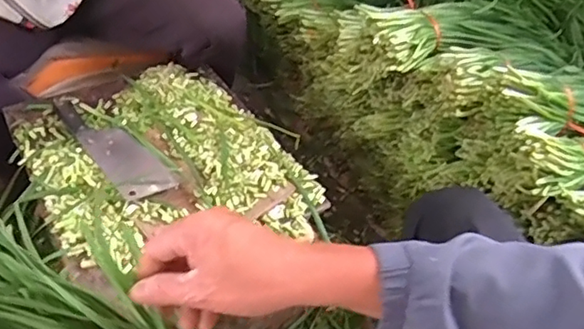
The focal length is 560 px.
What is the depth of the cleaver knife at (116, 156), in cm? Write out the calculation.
Edge pixels: (58, 98), (155, 194)
Real size parallel to the image plane ≈ 21.3 cm
Apparent size = √((155 − 58)² + (194 − 98)²) = 136 px
Depth = focal length × real size ÷ apparent size = 560 × 21.3 ÷ 136 = 87.7 cm
